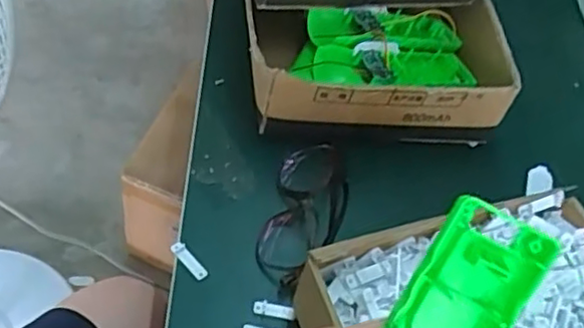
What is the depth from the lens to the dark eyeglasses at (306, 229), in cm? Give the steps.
Edge pixels: (330, 144), (280, 299)
Real span across the view ≈ 13.1 cm
Apparent span = √((330 − 280)² + (299 − 144)²) = 163 px
Focal length ≈ 660 px
Depth = focal length × real span / apparent span = 660 × 13.1 / 163 = 53.0 cm
